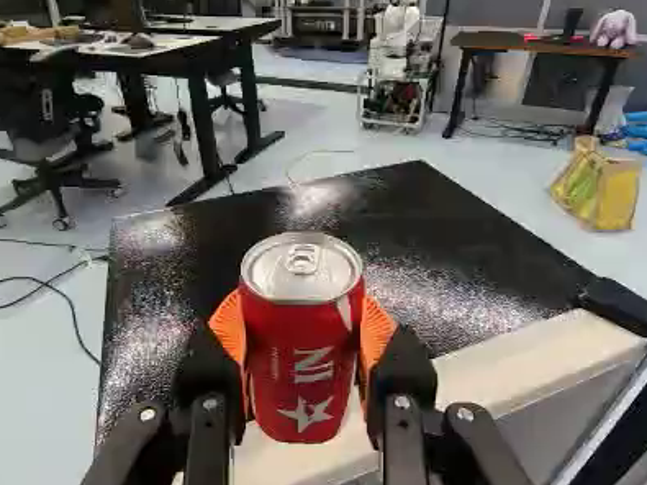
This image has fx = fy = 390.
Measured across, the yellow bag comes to 15 inches.
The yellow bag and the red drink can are 87 inches apart.
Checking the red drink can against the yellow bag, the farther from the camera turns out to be the yellow bag.
